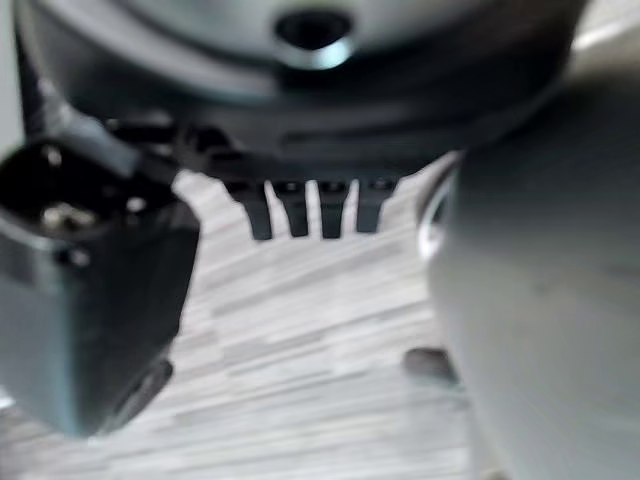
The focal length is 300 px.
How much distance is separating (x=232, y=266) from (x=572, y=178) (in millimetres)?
723

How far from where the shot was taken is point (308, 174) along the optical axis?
0.084 m

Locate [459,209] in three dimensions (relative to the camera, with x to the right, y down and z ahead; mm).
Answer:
(48, -14, 102)

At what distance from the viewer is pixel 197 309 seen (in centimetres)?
79.4

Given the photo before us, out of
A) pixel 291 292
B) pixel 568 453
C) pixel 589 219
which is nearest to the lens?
pixel 568 453

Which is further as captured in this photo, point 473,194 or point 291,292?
point 291,292

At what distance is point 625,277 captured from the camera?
0.075m

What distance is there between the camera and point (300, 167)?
8.0 cm

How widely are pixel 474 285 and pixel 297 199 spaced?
72 mm

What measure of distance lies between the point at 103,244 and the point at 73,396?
4.4 centimetres

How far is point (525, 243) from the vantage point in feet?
0.384

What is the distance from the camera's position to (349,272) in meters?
0.643

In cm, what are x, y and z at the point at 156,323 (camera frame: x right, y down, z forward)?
(-5.0, 2.2, 9.2)

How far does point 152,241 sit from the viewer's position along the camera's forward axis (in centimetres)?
7.7

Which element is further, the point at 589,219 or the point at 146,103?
the point at 589,219

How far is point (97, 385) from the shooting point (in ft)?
0.264

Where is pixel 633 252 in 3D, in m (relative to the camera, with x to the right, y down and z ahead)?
(0.089, 0.000, 0.083)

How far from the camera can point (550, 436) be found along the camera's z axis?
0.078m

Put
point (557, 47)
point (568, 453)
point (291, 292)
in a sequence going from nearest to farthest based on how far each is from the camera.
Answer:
point (557, 47), point (568, 453), point (291, 292)

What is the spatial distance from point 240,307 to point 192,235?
68.6 cm

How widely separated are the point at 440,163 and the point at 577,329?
0.094m

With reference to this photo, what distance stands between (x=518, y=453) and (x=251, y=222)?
118 millimetres

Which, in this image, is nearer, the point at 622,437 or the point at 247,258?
the point at 622,437
